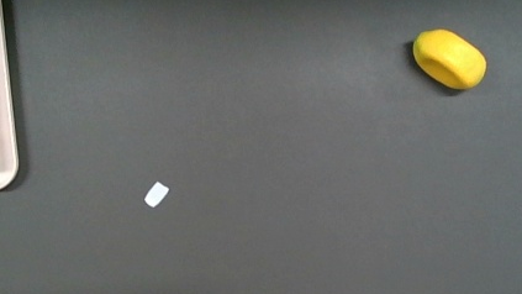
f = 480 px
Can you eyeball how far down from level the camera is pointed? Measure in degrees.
88
